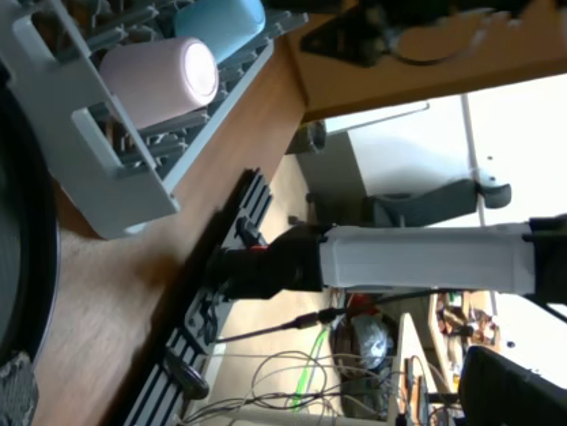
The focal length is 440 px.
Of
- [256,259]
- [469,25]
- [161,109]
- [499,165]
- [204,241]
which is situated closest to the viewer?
[161,109]

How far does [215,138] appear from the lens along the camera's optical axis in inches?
24.50

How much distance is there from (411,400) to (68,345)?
4.444 feet

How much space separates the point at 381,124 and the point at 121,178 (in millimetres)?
2750

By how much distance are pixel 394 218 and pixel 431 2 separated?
245.4cm

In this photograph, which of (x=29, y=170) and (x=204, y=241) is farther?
(x=204, y=241)

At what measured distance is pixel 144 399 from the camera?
16.66 inches

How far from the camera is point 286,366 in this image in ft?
8.02

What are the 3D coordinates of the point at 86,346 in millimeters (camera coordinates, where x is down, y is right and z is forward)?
(122, -181, 390)

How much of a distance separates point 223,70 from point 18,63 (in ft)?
1.01

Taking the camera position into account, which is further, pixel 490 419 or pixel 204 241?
pixel 204 241

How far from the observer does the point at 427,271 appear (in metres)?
0.45

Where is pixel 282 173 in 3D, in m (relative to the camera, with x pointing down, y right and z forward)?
(-0.254, -0.016, 2.864)

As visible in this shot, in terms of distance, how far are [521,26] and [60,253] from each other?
2.681 ft

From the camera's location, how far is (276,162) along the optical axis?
799 mm

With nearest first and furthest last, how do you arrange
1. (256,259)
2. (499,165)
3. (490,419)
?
1. (490,419)
2. (256,259)
3. (499,165)

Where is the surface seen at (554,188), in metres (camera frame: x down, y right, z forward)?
(-0.149, 1.639, 2.797)

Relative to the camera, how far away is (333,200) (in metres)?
3.25

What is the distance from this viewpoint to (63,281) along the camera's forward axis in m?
0.37

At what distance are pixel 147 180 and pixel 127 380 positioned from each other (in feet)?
0.70

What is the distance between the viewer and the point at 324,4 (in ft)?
1.27

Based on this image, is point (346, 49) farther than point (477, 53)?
No

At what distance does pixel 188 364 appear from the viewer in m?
0.48
